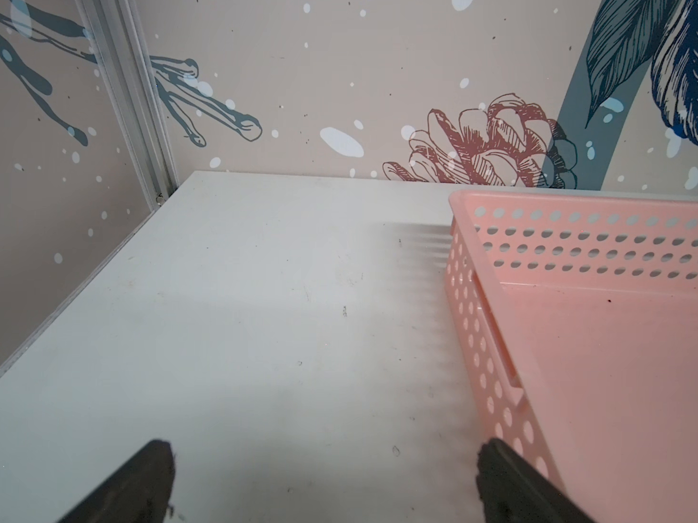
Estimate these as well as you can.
Question: What is the remaining forward travel for the fingers to reach the pink basket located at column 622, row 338? (in cm) Tell me briefly.
Answer: Estimated 13.7 cm.

Question: The pink basket, left of the hand or right of it? Tell me briefly.
Answer: Right, I think.

